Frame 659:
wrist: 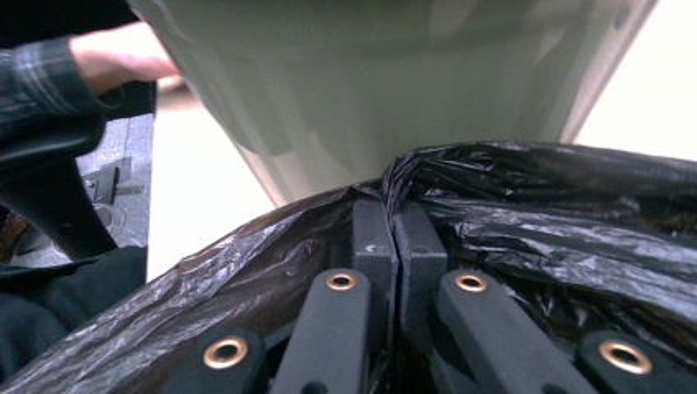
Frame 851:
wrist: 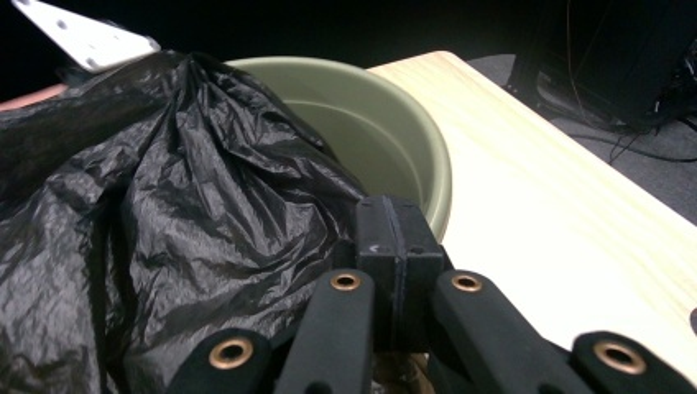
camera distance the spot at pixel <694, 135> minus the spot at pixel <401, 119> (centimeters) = 124.1
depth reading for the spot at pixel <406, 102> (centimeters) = 20.3
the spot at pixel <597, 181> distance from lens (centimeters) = 41.6
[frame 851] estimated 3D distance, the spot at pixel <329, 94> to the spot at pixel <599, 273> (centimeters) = 30.3
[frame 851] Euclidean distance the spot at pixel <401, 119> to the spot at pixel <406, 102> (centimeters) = 1.0
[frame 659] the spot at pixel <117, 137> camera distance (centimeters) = 157.0
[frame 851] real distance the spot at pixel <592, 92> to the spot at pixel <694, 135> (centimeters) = 46.0
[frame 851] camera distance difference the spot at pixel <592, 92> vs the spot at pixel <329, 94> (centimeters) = 118.1
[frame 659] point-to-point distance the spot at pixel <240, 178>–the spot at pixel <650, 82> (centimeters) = 36.2
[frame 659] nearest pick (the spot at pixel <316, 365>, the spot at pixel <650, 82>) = spot at pixel <316, 365>
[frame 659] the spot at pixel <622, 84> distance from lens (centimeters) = 31.1
